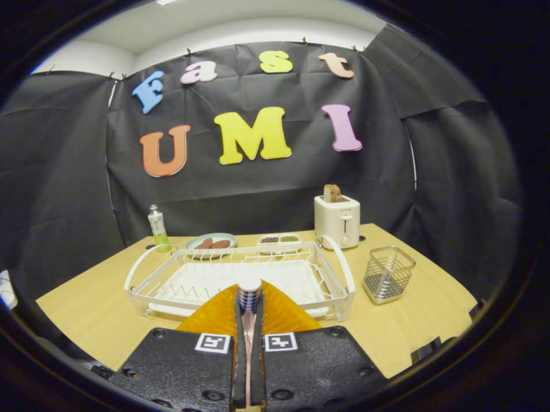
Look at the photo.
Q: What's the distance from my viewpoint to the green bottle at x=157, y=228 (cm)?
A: 58.1cm
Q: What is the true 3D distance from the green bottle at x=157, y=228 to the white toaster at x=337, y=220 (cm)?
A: 62.5cm
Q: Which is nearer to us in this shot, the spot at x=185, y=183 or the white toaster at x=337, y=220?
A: the white toaster at x=337, y=220
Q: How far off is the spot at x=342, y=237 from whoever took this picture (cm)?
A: 54.6cm
